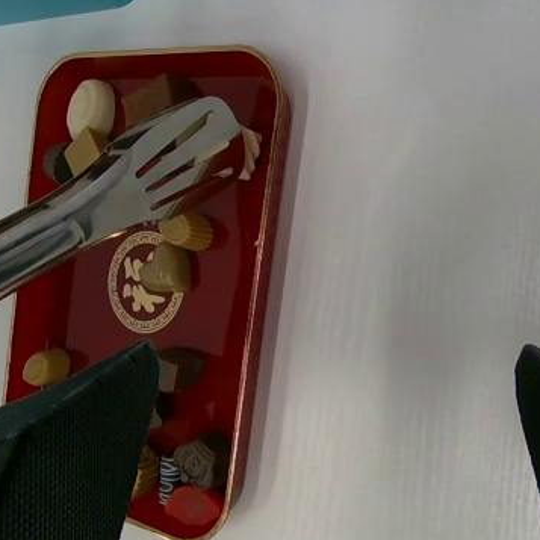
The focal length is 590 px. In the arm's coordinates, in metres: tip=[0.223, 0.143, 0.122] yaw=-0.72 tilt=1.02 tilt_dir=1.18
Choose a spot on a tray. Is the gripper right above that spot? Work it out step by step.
Tray: pixel (73, 309)
Going straight down, the gripper lands at: (459, 345)
Error right in the image ≈ -0.228 m
Error up in the image ≈ 0.016 m
Image right, in the arm's axes = (cos(yaw), sin(yaw)) = (cos(-0.72), sin(-0.72)) = (0.752, -0.659)
Image up, in the arm's axes = (-sin(yaw), cos(yaw)) = (0.659, 0.752)
Move = error right × image right + error up × image up = -0.228 × (0.752, -0.659) + 0.016 × (0.659, 0.752) = (-0.161, 0.162) m
Goal = tip + move = (0.223, 0.143) + (-0.161, 0.162) = (0.062, 0.305) m
Length of the move = √((-0.161)² + 0.162²) = 0.228 m
Lined up (within 0.02 m)? 0.228 ≥ 0.02, so no
